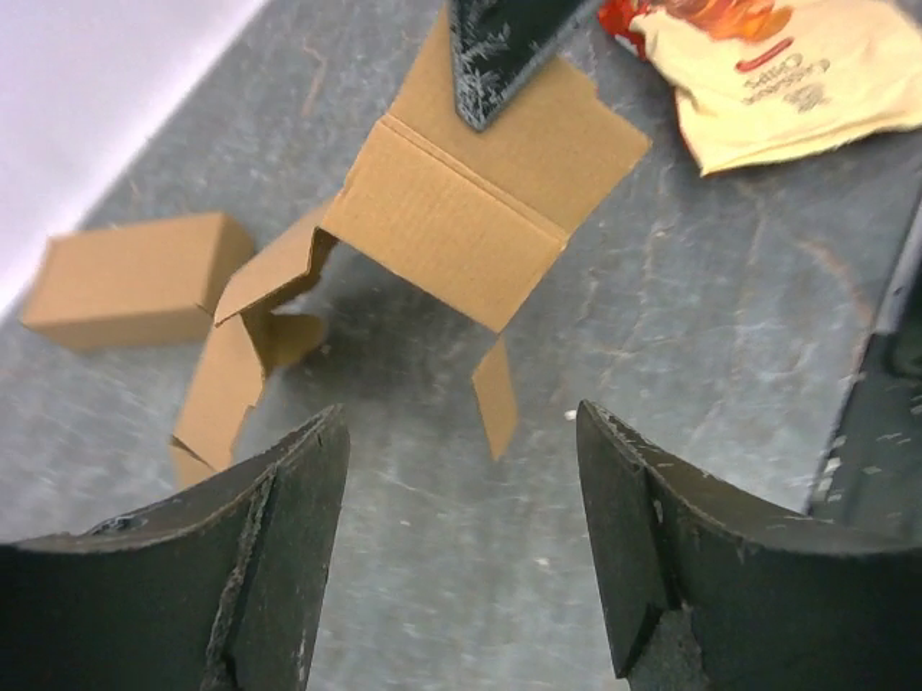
Horizontal side of the cardboard at (141, 284) where the fingertips appear: right
Moving the box at (466, 212) over to the cardboard at (141, 284) requires a horizontal shift in the frame to the left.
versus the cardboard at (141, 284), the box at (466, 212) in camera depth: closer
